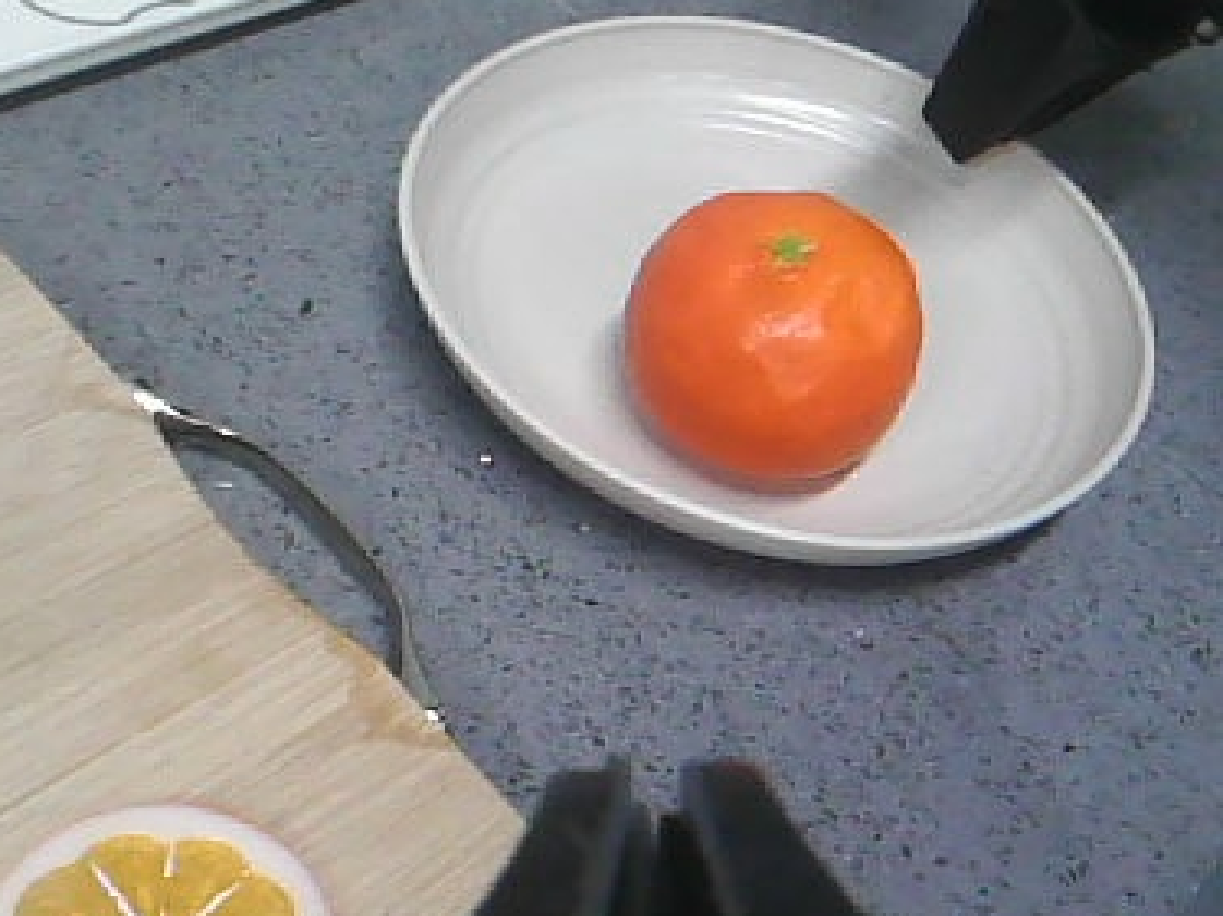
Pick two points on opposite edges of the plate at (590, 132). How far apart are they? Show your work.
Real span ≈ 19.6 cm
Opposite edges: (407, 159), (1139, 425)
Span in pixels = √((1139 - 407)² + (425 - 159)²) = 779 px
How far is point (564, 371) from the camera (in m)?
0.41
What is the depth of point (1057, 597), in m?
0.39
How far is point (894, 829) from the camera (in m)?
0.34
